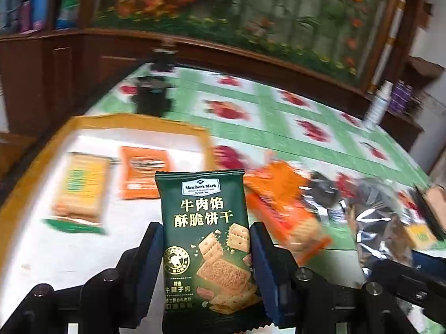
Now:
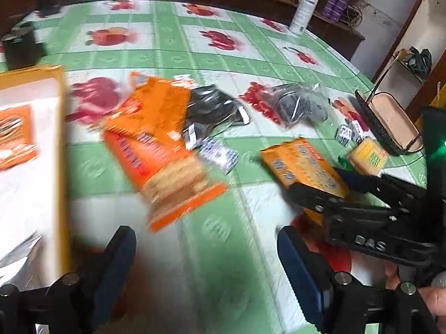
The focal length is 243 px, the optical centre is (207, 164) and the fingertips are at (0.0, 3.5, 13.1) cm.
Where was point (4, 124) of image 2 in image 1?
[145, 160]
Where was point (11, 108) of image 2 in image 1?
[149, 148]
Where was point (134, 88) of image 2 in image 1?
[269, 165]
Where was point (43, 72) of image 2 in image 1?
[188, 128]
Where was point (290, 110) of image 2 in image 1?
[366, 197]
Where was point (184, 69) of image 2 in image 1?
[288, 153]
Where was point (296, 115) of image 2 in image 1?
[370, 202]
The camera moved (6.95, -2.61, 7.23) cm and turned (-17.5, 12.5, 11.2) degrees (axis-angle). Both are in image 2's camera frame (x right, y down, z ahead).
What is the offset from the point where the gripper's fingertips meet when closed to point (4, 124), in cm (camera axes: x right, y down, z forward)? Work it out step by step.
Same point in image 1: (145, 160)
Lens distortion: too large to triangulate
Depth ≈ 18.5 cm
Right of the camera ≈ -21.2 cm
Down from the camera ≈ -4.3 cm
Offset = (right, down, depth) − fingertips = (-21.2, -4.3, 18.5) − (0.0, 3.5, 13.1) = (-21.2, -7.8, 5.4) cm
Between the fingers? no
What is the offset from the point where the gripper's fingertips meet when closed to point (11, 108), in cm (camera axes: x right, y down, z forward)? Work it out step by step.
Same point in image 1: (149, 148)
Lens distortion: too large to triangulate
Depth ≈ 20.1 cm
Right of the camera ≈ -22.0 cm
Down from the camera ≈ -6.4 cm
Offset = (right, down, depth) − fingertips = (-22.0, -6.4, 20.1) − (0.0, 3.5, 13.1) = (-22.0, -9.9, 7.0) cm
Between the fingers? no
